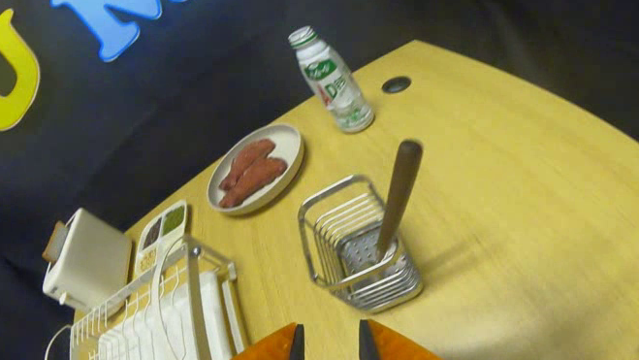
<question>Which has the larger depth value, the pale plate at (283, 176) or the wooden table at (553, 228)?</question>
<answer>the pale plate</answer>
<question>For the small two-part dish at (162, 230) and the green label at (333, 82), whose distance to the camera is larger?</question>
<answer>the small two-part dish</answer>
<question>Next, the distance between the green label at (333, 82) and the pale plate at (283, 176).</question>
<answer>16.6 centimetres</answer>
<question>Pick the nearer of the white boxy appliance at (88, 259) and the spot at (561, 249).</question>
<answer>the spot at (561, 249)</answer>
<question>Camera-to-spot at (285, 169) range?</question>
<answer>49.9 centimetres</answer>
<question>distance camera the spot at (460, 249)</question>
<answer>26.6 centimetres</answer>
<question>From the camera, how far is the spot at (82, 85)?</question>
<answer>54.4 centimetres</answer>
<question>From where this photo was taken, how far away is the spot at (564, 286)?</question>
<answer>18.6 centimetres</answer>
